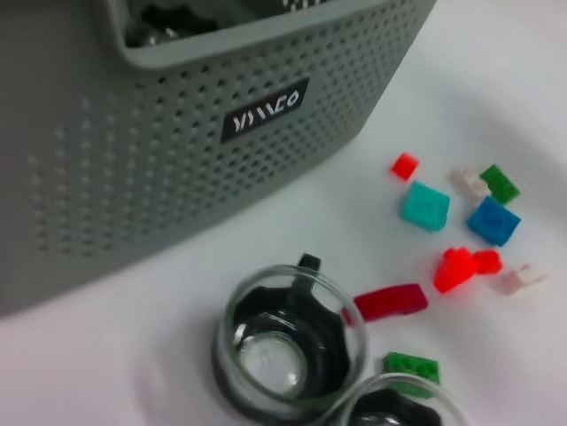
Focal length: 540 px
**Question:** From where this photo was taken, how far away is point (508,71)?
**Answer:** 57.5 cm

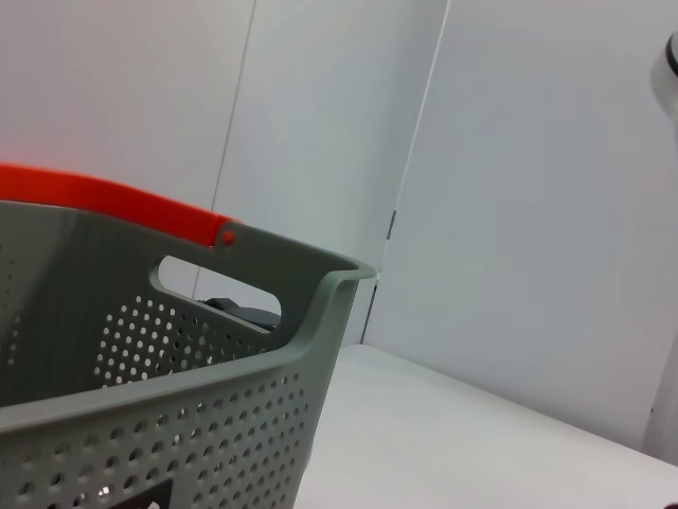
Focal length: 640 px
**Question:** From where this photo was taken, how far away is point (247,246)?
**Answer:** 42.0 cm

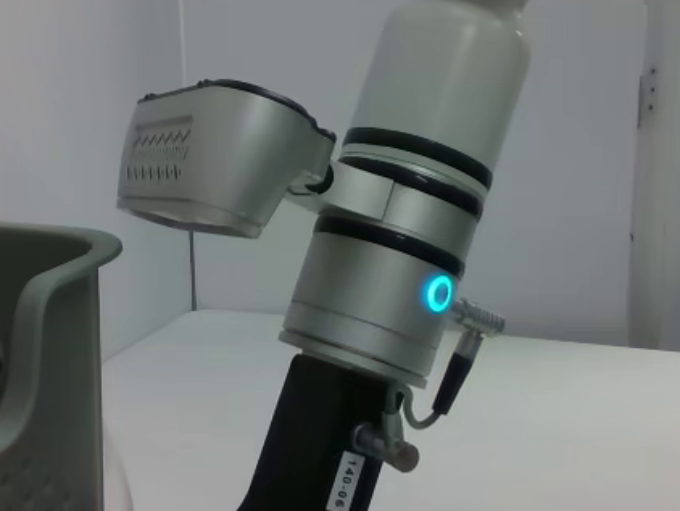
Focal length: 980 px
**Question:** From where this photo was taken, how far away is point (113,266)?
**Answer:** 79.4 cm

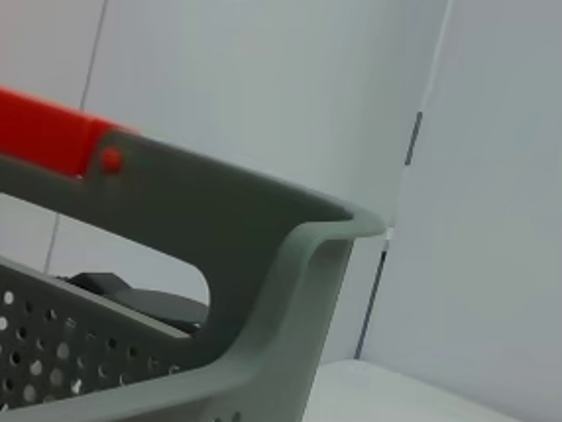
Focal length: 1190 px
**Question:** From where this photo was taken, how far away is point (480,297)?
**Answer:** 91.7 cm

